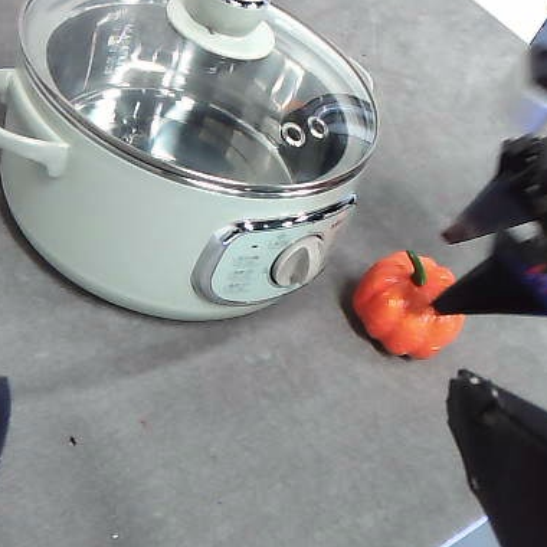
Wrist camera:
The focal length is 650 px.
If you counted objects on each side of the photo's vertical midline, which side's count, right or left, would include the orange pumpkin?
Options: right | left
right

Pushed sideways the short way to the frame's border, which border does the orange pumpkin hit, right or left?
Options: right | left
right

